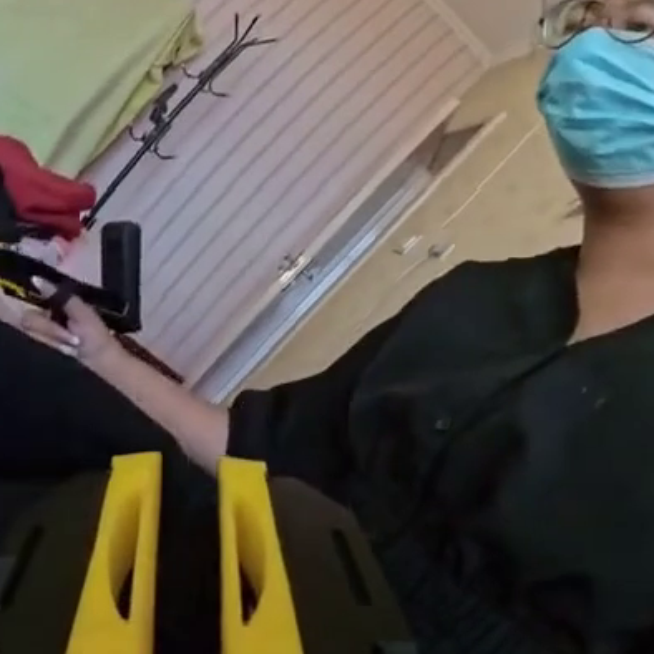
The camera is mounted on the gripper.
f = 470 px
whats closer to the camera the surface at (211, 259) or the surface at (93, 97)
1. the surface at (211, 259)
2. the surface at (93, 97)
2.
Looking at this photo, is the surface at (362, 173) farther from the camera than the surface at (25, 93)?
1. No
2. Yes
2.
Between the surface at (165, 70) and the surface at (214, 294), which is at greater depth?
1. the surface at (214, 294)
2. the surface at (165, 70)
1.
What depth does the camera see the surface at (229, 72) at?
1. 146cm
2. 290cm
2.
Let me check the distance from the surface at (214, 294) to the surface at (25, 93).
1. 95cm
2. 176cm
2.
